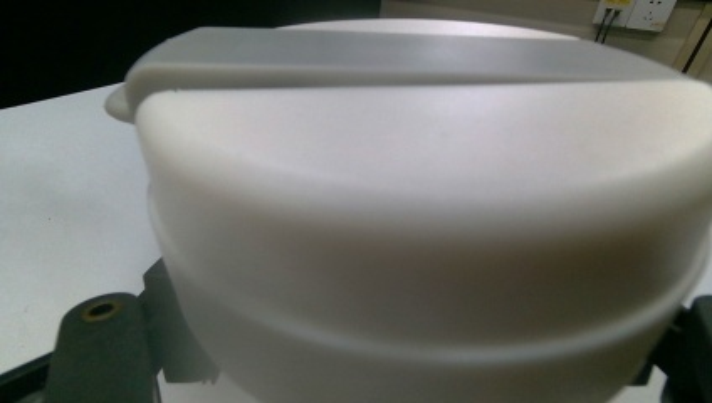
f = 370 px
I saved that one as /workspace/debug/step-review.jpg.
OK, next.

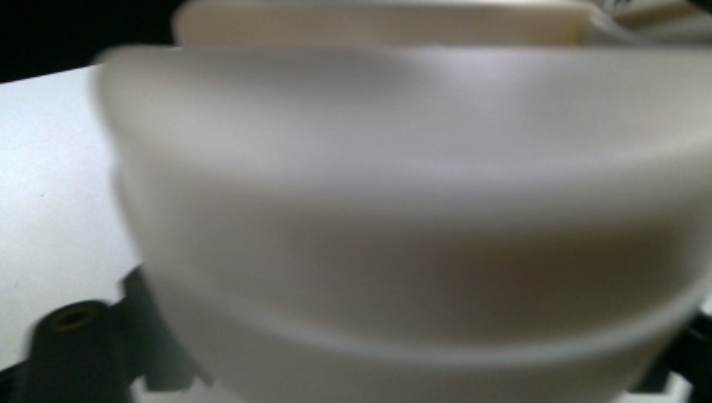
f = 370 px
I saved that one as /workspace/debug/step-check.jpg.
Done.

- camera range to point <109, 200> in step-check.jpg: 20 cm.
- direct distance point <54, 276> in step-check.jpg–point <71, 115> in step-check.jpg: 18 cm.
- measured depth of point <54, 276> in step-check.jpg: 16 cm.
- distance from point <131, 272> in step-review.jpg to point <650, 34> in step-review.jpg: 139 cm.
